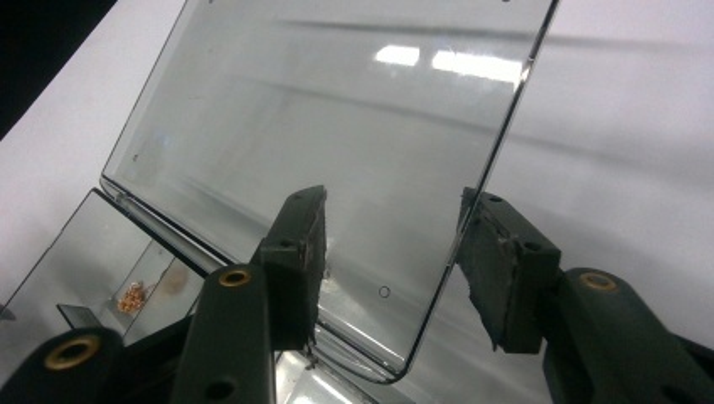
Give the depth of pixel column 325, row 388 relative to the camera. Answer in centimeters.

13.6

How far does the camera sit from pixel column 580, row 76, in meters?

0.149

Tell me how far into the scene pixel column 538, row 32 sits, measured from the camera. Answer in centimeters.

16.6

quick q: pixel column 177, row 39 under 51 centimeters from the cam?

Yes

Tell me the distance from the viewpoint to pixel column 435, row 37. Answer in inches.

7.5

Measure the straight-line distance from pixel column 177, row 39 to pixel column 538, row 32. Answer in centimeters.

29.5

